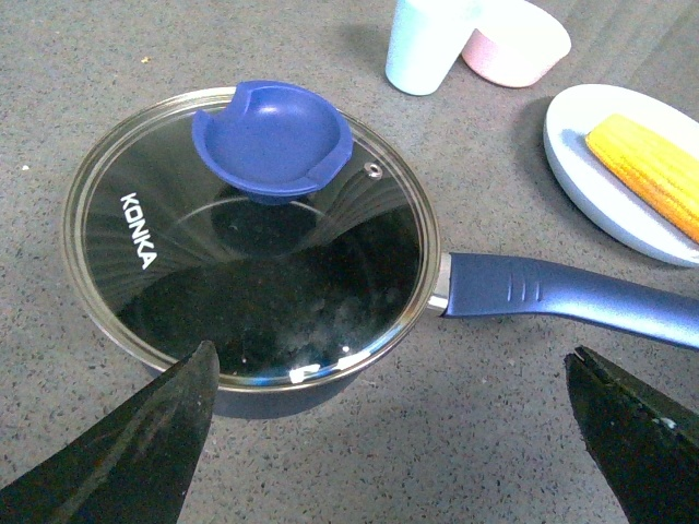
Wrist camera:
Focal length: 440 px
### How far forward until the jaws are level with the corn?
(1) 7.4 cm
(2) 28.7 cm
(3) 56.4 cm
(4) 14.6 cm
(2)

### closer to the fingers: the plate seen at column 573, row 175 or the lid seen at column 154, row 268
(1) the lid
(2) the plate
(1)

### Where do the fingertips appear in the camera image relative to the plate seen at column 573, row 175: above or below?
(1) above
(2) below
(2)

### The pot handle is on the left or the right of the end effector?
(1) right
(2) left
(1)

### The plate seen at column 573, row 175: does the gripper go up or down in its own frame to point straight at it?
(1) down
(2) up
(1)

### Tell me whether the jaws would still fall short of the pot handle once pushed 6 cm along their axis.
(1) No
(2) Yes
(2)

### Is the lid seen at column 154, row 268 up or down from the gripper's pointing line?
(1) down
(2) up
(1)

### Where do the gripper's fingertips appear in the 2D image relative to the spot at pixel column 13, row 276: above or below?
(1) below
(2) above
(1)

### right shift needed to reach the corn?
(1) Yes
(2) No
(1)

